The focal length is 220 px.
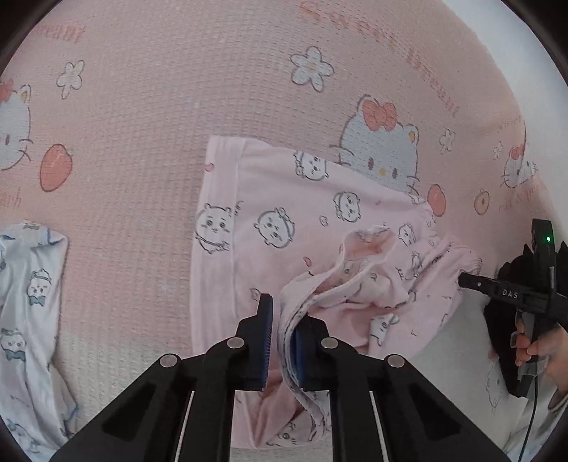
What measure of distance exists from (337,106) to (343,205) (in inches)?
4.52

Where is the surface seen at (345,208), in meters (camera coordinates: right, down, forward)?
(0.071, -0.034, 0.235)

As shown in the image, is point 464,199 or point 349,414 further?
point 464,199

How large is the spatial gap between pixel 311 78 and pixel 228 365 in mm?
249

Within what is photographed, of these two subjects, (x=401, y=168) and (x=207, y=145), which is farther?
(x=401, y=168)

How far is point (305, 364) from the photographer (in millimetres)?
68

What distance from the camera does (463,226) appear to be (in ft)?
1.082

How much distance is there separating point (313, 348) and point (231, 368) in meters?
0.032

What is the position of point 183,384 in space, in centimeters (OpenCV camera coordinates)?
(-3.4, 5.0, 5.7)

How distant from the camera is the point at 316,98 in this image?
0.636 ft

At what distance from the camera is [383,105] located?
22.3 cm

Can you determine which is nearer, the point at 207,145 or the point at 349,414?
the point at 349,414

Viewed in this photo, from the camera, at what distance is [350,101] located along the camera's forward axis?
206 mm

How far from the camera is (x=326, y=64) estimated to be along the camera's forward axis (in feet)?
0.584

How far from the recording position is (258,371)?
0.210ft

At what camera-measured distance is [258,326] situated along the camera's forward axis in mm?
87

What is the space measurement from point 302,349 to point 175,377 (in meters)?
0.047
